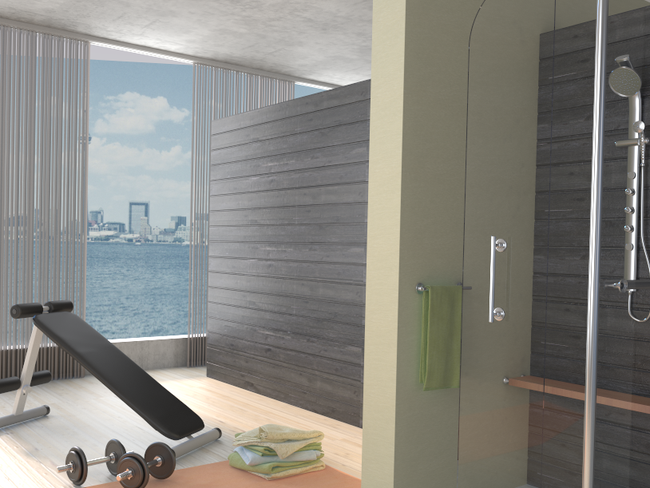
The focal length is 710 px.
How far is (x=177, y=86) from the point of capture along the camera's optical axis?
3458 cm

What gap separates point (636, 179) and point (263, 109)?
135 inches

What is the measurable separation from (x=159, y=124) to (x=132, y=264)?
6928 mm

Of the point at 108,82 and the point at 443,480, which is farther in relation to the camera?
the point at 108,82

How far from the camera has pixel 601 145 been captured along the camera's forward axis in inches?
86.1

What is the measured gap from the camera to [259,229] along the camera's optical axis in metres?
5.30

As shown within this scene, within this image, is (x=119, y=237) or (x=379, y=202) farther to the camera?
(x=119, y=237)

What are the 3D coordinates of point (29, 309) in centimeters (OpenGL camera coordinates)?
(-169, -37, -404)

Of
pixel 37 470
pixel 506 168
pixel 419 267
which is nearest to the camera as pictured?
pixel 506 168

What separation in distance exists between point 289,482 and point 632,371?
1685 millimetres

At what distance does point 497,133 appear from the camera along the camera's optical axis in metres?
2.50

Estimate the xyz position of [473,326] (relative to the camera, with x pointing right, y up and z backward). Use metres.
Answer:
(0.54, -0.30, -2.56)

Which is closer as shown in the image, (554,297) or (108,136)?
(554,297)

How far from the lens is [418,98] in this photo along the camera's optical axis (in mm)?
2893

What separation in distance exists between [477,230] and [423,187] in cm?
43

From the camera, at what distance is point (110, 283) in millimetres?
34135

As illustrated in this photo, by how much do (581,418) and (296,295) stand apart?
2.89 m

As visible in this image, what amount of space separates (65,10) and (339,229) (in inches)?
102

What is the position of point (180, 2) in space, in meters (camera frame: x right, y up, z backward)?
(-1.00, 1.66, -4.90)

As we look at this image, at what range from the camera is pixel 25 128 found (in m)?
5.47

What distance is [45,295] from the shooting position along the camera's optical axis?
5.56m

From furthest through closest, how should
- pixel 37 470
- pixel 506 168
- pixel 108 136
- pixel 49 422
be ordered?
pixel 108 136 > pixel 49 422 > pixel 37 470 > pixel 506 168

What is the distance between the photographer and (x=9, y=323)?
540 cm
